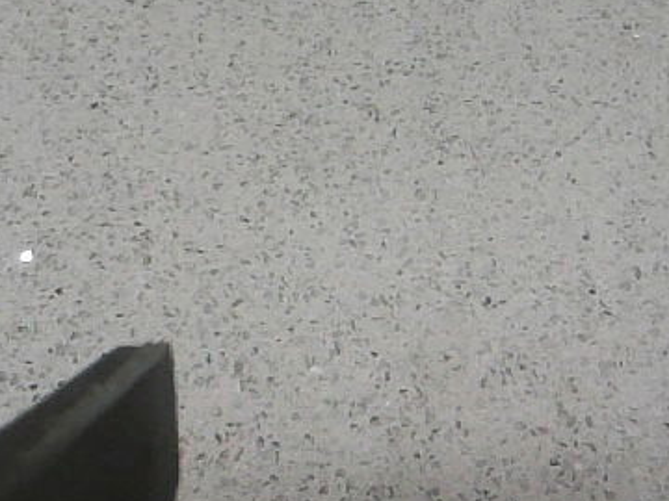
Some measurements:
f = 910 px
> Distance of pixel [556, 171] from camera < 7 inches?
no
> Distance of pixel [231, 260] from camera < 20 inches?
yes
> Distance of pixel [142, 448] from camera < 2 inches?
no
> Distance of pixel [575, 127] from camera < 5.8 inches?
no
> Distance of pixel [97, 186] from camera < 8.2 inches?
no
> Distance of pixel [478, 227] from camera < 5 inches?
no
